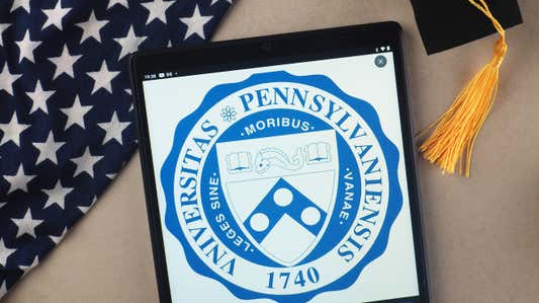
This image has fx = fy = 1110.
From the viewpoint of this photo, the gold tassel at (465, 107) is 631 millimeters away.
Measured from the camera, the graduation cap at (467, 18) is 619 millimeters away.
